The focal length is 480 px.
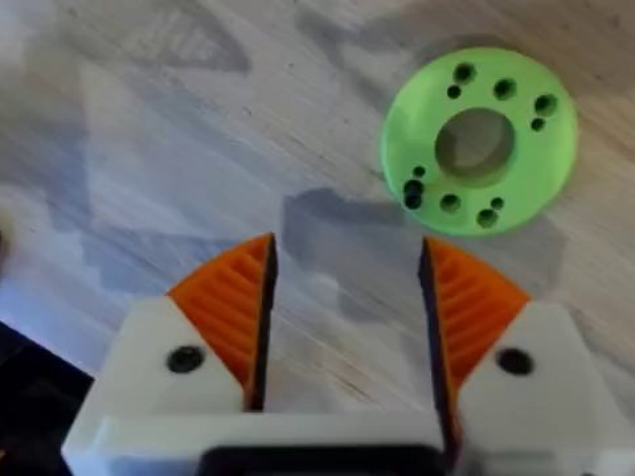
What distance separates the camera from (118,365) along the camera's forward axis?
14.3 cm

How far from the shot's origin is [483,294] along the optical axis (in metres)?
0.169

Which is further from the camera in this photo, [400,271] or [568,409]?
[400,271]

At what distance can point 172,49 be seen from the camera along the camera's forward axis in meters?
0.253

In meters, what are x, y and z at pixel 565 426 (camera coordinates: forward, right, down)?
(0.122, 0.064, 0.049)

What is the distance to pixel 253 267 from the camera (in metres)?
0.182

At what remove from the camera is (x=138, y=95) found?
0.874 feet

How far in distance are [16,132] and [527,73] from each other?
0.919ft

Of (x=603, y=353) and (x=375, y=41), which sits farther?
(x=603, y=353)

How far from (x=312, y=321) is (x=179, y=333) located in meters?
0.147

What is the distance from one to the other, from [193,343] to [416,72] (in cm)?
16.3

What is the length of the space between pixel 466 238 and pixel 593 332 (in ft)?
0.296

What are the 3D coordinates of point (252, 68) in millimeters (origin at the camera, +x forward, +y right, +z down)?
(248, -33, -87)

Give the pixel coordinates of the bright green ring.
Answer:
(479, 139)

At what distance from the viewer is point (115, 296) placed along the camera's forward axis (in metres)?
0.321

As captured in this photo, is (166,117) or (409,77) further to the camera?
(166,117)

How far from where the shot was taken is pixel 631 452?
117mm

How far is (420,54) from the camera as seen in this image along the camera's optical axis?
229 mm
